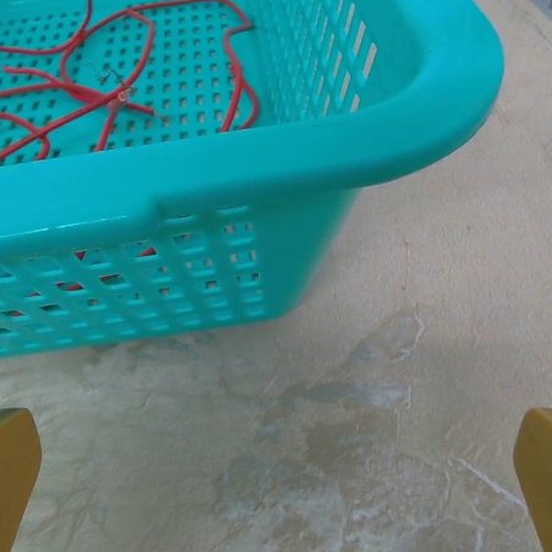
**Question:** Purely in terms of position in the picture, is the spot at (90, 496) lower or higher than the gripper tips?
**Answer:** lower

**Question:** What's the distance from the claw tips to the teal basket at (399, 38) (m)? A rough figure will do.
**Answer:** 0.08 metres

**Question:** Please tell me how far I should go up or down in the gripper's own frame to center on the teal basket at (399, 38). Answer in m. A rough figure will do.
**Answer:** up: 0.07 metres

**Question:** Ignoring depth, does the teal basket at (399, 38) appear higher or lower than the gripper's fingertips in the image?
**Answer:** higher

